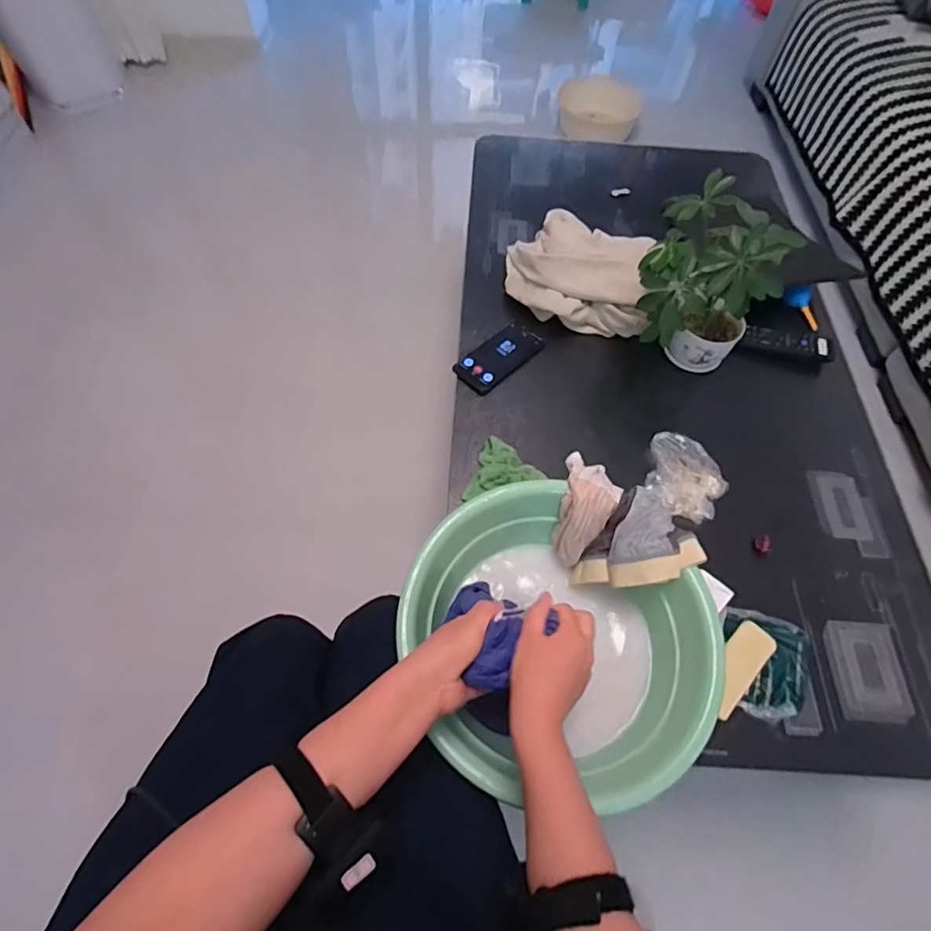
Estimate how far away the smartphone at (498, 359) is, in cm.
91.6
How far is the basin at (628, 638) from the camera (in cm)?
62.5
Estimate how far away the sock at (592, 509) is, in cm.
67.6
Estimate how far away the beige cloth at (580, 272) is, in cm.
95.7
